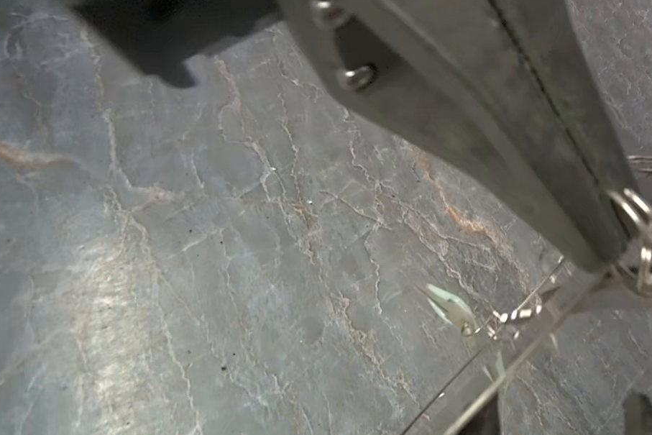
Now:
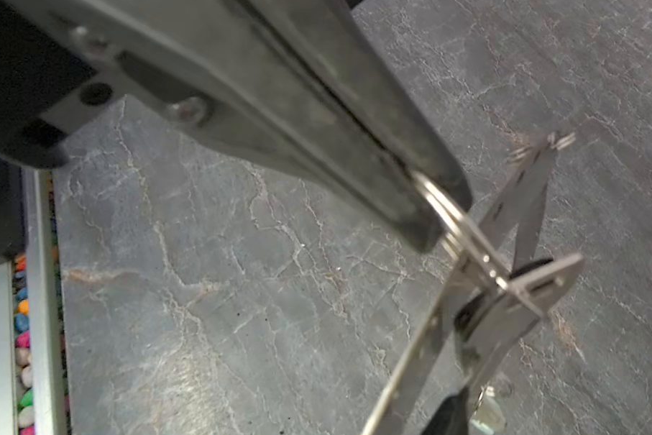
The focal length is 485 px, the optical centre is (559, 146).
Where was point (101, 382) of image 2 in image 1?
[19, 278]
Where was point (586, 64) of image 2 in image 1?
[601, 39]
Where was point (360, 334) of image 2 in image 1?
[324, 277]
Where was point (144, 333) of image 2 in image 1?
[78, 232]
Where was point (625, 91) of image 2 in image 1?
[636, 77]
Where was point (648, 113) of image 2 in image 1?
out of view
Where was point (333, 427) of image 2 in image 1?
[281, 371]
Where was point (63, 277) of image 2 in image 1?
out of view
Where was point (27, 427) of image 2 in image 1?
out of view
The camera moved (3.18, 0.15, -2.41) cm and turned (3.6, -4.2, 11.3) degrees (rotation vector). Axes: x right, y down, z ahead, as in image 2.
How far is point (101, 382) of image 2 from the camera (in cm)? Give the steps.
In image 1: (19, 278)
Lens distortion: small, but non-square pixels can throw off triangulation
Estimated depth: about 30.8 cm
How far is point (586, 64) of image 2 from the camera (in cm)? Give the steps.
In image 1: (601, 39)
Lens distortion: small, but non-square pixels can throw off triangulation
Estimated depth: about 51.0 cm
